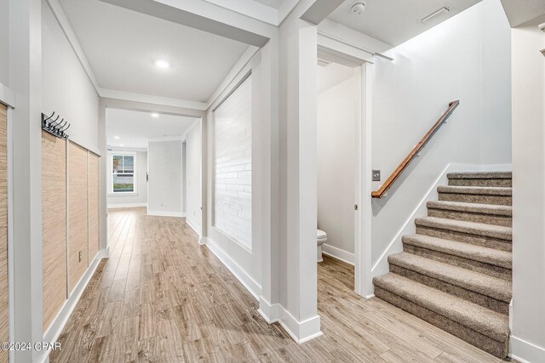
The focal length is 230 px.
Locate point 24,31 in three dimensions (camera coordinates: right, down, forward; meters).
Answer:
(-1.30, -0.78, 1.22)

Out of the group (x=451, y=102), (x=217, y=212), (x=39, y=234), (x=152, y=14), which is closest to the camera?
(x=39, y=234)

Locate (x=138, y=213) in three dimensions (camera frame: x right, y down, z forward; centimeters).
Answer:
(-459, 111, 801)

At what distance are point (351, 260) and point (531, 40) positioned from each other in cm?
262

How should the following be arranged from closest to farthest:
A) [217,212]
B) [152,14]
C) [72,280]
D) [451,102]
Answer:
[152,14] < [72,280] < [451,102] < [217,212]

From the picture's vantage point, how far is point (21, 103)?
1.22 m

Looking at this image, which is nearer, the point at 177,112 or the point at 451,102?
the point at 451,102

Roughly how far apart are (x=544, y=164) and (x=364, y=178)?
3.71 feet

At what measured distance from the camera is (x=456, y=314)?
1.69 meters

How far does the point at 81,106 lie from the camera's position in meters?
2.53

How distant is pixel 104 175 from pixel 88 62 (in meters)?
1.53

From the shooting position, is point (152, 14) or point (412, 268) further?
point (412, 268)

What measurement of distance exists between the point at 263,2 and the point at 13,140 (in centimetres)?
183

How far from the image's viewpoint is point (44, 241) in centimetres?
160

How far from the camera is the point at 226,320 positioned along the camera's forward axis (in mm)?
1911

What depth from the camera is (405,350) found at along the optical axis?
5.11ft

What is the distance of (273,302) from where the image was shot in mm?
1895

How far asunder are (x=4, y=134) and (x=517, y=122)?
2889 millimetres

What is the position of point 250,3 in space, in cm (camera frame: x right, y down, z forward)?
(-17, -136, 178)

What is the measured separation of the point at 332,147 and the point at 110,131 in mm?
6248

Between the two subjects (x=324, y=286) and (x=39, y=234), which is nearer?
(x=39, y=234)

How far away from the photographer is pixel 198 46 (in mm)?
2395

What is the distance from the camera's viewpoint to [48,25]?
1.66 meters
